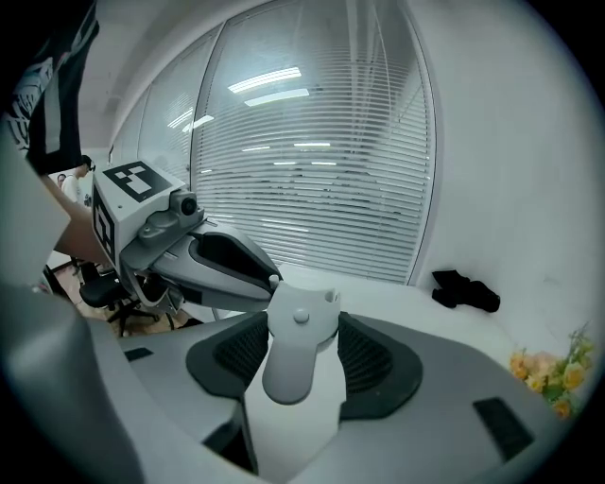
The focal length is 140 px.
> Tell me by how much the surface at 214,207 is farther from the camera than the pale grey-white tape measure seen at 294,344. [centimetres] Answer in JSON.
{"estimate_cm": 56}
> Now find how far the pale grey-white tape measure seen at 294,344 is from the surface at 320,274. [centimetres] Answer in JSON.
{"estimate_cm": 44}
> Estimate how far from the lens the surface at 320,274 is. [centimetres] Answer in JSON.
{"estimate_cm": 51}
> Next, the distance between the surface at 277,142 and the surface at 407,146. [centimetres] Answer in JSON.
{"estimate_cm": 48}
> How far into the scene is the surface at 407,146, counting from the camera in centimetres? Answer in JSON.
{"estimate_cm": 38}
> camera to the surface at 285,235 distance pls
[centimetres] Answer in JSON.
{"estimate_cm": 57}
> What's the camera depth reading for the surface at 271,236 in centimetres? Answer in JSON.
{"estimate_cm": 59}
> In three-dimensional space, how far apart are the surface at 285,235 and the surface at 214,207 in centimetres? Answer in JSON.
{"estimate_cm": 41}
